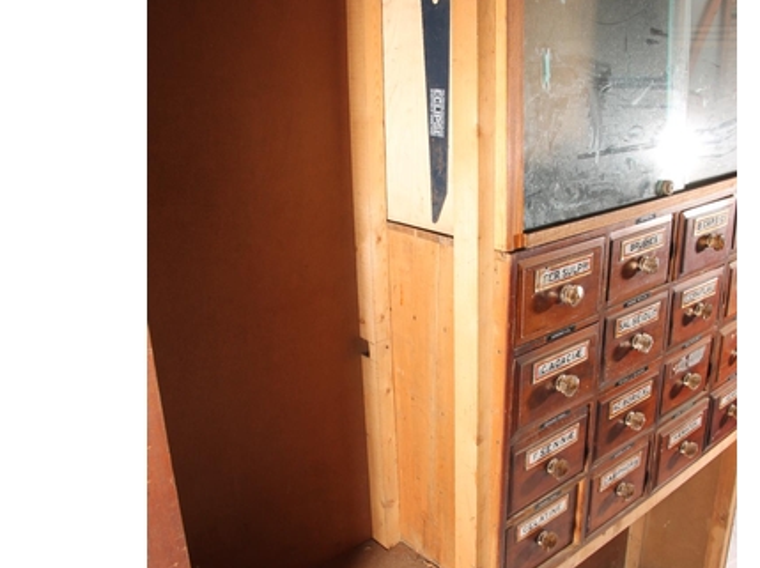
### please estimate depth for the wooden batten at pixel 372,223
About 5.5 ft.

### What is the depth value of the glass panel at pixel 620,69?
About 5.4 ft.

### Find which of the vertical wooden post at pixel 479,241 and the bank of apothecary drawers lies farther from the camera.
The bank of apothecary drawers.

